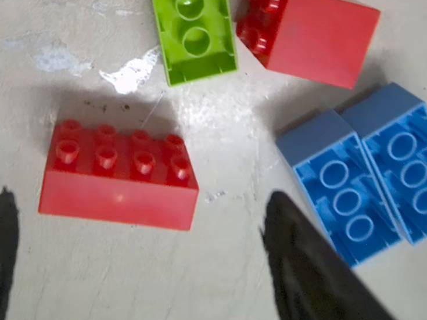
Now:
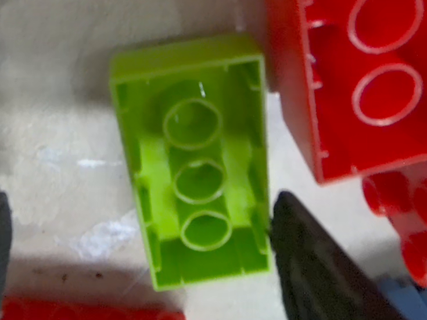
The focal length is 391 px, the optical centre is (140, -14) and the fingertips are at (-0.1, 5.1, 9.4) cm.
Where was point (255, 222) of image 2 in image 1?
[224, 34]
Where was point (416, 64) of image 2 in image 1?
out of view
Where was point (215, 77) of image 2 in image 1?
out of view
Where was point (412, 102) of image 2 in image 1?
out of view
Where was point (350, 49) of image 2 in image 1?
out of view
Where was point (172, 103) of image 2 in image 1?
out of view
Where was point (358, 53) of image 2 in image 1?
out of view
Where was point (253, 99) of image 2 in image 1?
out of view
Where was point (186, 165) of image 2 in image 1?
out of view
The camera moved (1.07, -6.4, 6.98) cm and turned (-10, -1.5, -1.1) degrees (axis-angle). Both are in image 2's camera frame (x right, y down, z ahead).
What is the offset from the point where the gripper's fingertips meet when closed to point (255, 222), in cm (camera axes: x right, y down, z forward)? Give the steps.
In image 1: (224, 34)
Lens distortion: small
With the camera's turn undone = (224, 34) rotated by (10, 1.5, 1.1) degrees = (234, -33)
Disparity in y = -33 - 222 = -255 px
Pixels from centre = -33 - (-14) = -19 px
Depth = (focal length * move down - pixels from centre * move ahead) / disparity = (391 * (-6.4) - (-19) * 6.98) / (-255) = (-2502.4 - (-132.62)) / (-255) = -2369.78 / (-255) = 9.3 cm
Right of the camera: about 2.8 cm
Down from the camera: about 5.3 cm
Offset = (right, down, depth) - fingertips = (2.8, 5.3, 9.3) - (-0.1, 5.1, 9.4) = (2.9, 0.2, -0.1) cm
Is that point where the fingertips would close? maybe
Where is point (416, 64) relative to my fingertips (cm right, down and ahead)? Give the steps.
In image 1: out of view, so can't triangulate
Depth by eye: about 8.0 cm
Right of the camera = (x - centre x) * depth / focal length = (416 - 140) * 8.0 / 391 = 5.6 cm
Down from the camera = (y - centre y) * depth / focal length = (64 - (-14)) * 8.0 / 391 = 1.6 cm
Offset = (right, down, depth) - fingertips = (5.6, 1.6, 8.0) - (-0.1, 5.1, 9.4) = (5.7, -3.5, -1.4) cm
Is that point where the fingertips would close? no
